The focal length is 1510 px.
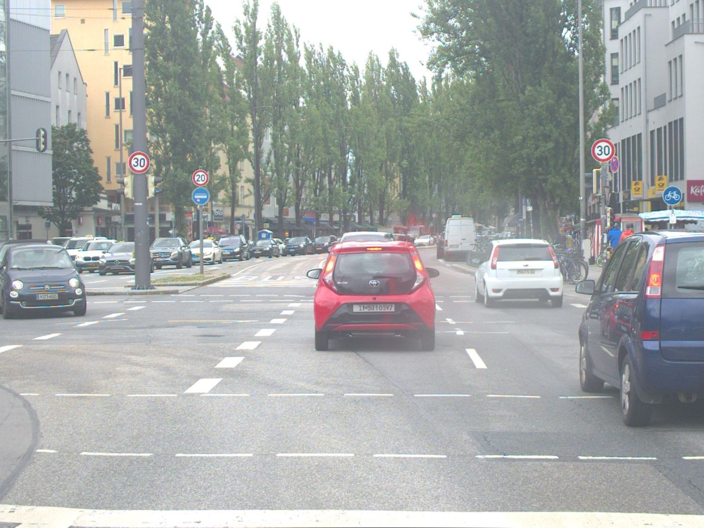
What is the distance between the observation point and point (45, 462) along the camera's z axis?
33.2 ft

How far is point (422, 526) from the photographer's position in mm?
8046

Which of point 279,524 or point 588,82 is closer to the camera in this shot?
point 279,524

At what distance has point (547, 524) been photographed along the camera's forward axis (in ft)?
26.4

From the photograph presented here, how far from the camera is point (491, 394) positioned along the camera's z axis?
48.6 ft

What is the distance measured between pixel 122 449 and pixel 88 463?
0.72 metres

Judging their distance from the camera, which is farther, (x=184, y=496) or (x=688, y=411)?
(x=688, y=411)

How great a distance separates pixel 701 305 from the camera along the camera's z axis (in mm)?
11407

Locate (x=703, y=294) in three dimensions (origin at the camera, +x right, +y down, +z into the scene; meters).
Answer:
(2.65, 0.23, 11.33)

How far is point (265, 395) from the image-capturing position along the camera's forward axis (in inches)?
582

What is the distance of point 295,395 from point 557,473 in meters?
4.96

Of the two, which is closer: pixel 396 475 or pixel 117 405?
pixel 396 475

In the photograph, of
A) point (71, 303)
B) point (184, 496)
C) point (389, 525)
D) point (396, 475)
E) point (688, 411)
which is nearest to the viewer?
point (389, 525)

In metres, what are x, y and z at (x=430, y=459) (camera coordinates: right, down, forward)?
(0.54, 1.34, 10.43)

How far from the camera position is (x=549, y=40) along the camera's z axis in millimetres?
78749

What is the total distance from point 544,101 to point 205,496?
70.6m

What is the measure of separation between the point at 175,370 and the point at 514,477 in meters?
8.30

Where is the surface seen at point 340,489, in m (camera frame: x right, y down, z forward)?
(-0.07, 1.36, 9.17)

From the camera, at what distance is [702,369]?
37.0ft

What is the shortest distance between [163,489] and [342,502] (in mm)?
1128

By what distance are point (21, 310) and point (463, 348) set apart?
12530 millimetres

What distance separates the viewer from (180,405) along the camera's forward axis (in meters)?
13.9

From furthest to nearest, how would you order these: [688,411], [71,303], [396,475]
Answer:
[71,303]
[688,411]
[396,475]
